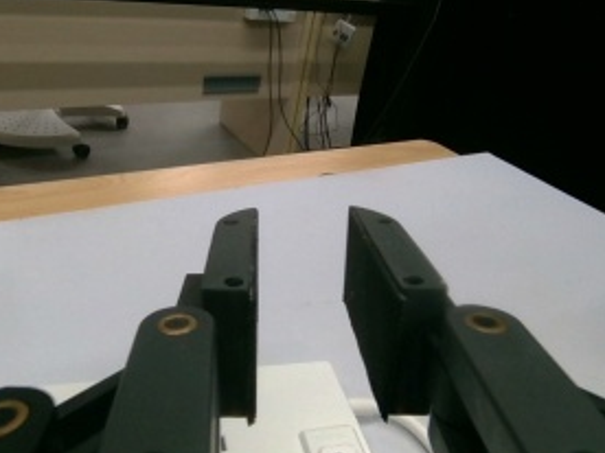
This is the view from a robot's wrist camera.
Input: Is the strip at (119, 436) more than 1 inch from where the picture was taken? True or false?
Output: True
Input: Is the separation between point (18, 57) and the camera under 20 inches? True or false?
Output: False
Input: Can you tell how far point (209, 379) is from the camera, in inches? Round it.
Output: ~2 inches
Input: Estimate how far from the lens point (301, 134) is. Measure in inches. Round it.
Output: ~71 inches
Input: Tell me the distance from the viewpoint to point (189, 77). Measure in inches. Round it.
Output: ~59 inches
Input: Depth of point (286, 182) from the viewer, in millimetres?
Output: ~507 millimetres
